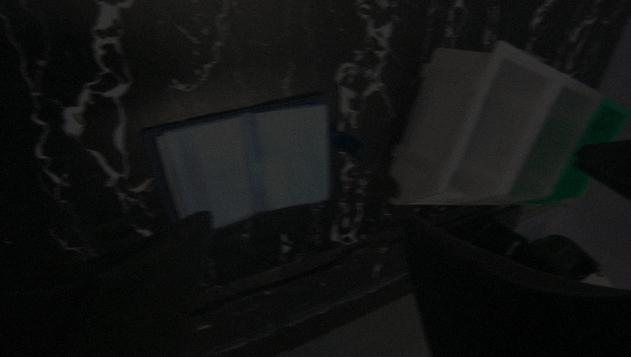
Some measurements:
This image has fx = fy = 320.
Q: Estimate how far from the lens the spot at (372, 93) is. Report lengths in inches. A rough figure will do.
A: Around 13 inches.
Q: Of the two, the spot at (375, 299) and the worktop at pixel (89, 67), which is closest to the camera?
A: The worktop at pixel (89, 67).
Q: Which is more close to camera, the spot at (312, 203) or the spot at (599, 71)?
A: The spot at (312, 203).
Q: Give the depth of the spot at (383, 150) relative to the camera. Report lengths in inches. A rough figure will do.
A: Around 14 inches.
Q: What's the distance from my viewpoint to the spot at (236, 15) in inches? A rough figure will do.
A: Around 9 inches.
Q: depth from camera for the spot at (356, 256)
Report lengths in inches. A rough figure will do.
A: Around 17 inches.
